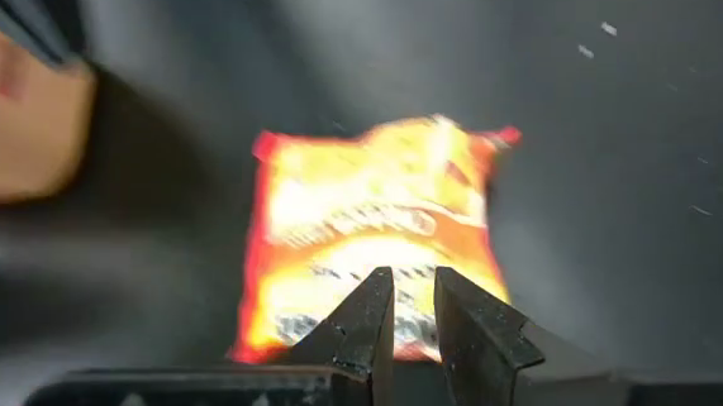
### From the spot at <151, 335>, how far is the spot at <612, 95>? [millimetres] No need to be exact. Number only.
290

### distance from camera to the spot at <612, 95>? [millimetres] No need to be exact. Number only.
208

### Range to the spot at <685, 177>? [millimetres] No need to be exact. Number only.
186

